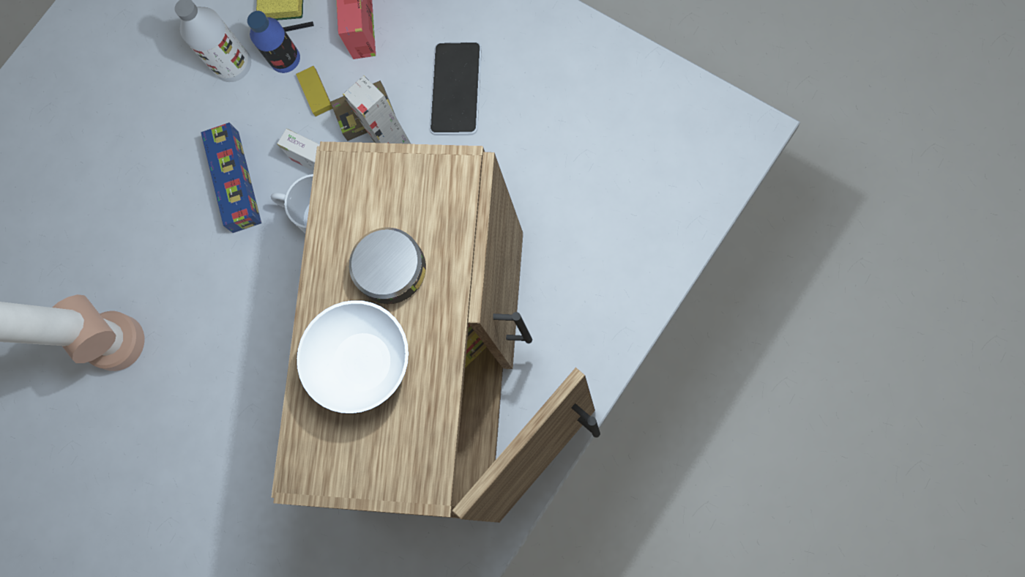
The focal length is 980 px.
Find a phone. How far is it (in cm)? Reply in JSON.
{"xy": [455, 88], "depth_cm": 156.2}
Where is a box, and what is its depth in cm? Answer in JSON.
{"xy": [375, 113], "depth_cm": 139.2}
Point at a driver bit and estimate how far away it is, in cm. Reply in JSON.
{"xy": [299, 26], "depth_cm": 162.3}
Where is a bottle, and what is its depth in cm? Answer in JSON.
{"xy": [273, 42], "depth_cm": 152.6}
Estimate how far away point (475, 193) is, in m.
1.17
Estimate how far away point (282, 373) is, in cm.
149.0
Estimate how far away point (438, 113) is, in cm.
155.5
